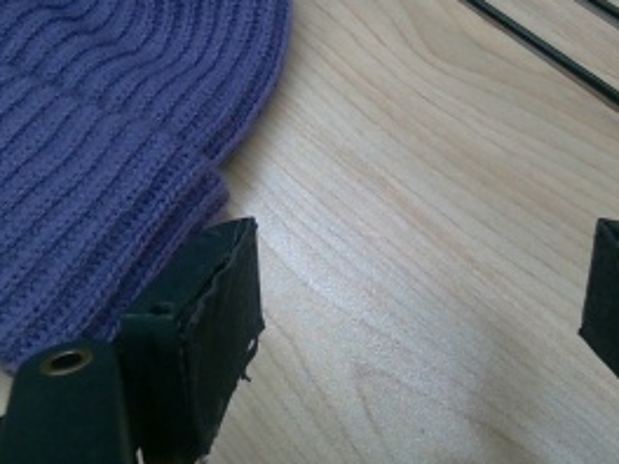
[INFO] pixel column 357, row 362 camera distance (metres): 0.127
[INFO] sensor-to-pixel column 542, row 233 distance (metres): 0.136
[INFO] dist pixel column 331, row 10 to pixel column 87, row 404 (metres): 0.155
